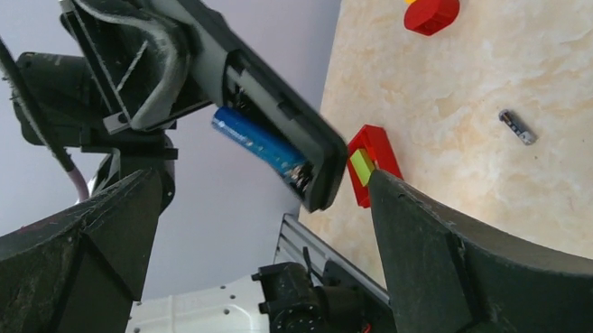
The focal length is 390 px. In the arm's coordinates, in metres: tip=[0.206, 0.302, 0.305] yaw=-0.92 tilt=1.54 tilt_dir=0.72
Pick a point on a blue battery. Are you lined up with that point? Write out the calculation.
Blue battery: pixel (231, 123)
Where the gripper would land if lowered straight down: right of the picture
Gap right in the picture ~ 0.009 m (measured parallel to the ground, though from here the point appears left of the landing spot)
Gap up in the picture ~ 0.015 m
Picture right, in the arm's axes = (cos(yaw), sin(yaw)) = (cos(-0.92), sin(-0.92)) = (0.606, -0.796)
Picture up, in the arm's axes = (-sin(yaw), cos(yaw)) = (0.796, 0.606)
Move = gap right * picture right + gap up * picture up = 0.009 * (0.606, -0.796) + 0.015 * (0.796, 0.606) = (0.017, 0.002) m
Goal = tip + move = (0.206, 0.302) + (0.017, 0.002) = (0.223, 0.304) m
Distance to move = sqrt(0.017**2 + 0.002**2) = 0.017 m
Lined up (within 0.02 m)? 0.017 < 0.02, so yes
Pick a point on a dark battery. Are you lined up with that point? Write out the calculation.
Dark battery: pixel (507, 116)
Where the gripper would land if lowered straight down: right of the picture
Gap right in the picture ~ -0.065 m
Gap up in the picture ~ 0.152 m
Picture right, in the arm's axes = (cos(yaw), sin(yaw)) = (cos(-0.92), sin(-0.92)) = (0.606, -0.796)
Picture up, in the arm's axes = (-sin(yaw), cos(yaw)) = (0.796, 0.606)
Move = gap right * picture right + gap up * picture up = -0.065 * (0.606, -0.796) + 0.152 * (0.796, 0.606) = (0.082, 0.144) m
Goal = tip + move = (0.206, 0.302) + (0.082, 0.144) = (0.288, 0.446) m
Distance to move = sqrt(0.082**2 + 0.144**2) = 0.166 m
Lined up (within 0.02 m)? 0.166 >= 0.02, so no
